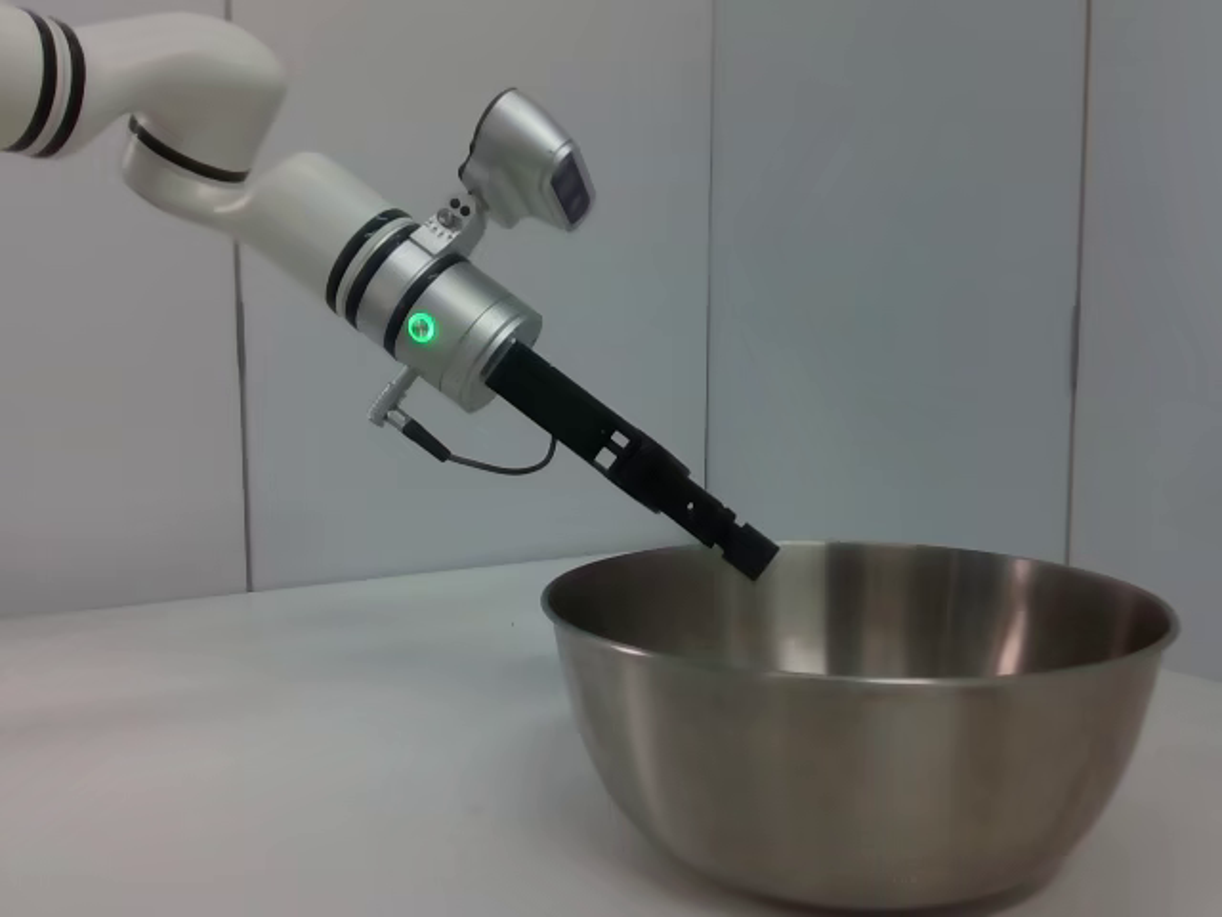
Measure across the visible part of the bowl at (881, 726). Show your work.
Physical span: about 17.5 cm
Edges: (579, 725), (1140, 725)
Apparent span = 1140 - 579 = 561 px
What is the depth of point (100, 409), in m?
0.78
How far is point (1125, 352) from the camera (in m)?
0.66
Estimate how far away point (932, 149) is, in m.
0.78
